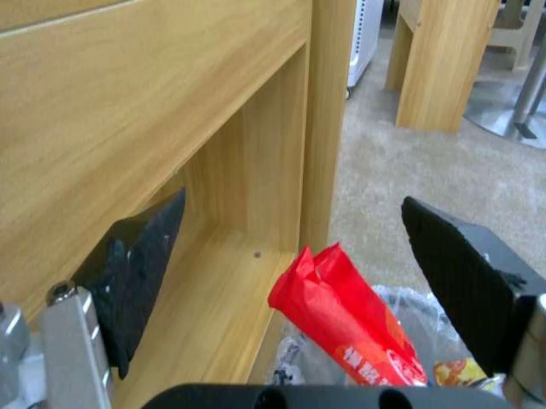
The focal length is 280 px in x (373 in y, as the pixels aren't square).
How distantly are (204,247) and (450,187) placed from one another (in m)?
0.746

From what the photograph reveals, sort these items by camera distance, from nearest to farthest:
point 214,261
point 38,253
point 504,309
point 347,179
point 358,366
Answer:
point 504,309 → point 38,253 → point 358,366 → point 214,261 → point 347,179

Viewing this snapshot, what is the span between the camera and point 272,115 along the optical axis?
448mm

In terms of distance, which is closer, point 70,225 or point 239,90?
point 70,225

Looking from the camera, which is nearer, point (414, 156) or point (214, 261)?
point (214, 261)

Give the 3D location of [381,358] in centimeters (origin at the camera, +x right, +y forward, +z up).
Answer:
(9.1, 23.0, -9.6)

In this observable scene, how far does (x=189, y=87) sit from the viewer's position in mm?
191

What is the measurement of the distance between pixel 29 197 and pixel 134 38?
0.256ft

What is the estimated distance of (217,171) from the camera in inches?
21.55

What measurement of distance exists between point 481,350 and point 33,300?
0.174 m

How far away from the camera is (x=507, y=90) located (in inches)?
49.81

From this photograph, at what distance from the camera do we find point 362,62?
1263mm

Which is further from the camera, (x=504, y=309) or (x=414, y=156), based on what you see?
(x=414, y=156)

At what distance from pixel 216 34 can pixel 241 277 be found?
1.164ft

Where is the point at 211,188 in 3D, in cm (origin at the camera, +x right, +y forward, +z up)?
(-12.4, 57.4, 2.7)

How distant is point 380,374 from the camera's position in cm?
22.6

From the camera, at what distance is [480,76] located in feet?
4.581

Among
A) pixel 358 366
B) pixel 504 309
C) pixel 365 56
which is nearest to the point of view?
pixel 504 309

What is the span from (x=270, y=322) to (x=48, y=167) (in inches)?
15.53

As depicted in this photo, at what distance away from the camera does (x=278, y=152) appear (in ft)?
1.564

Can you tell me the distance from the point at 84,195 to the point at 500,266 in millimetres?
169

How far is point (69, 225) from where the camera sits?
0.427 ft

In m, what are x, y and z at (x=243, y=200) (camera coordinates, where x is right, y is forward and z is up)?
(-0.058, 0.555, 0.008)
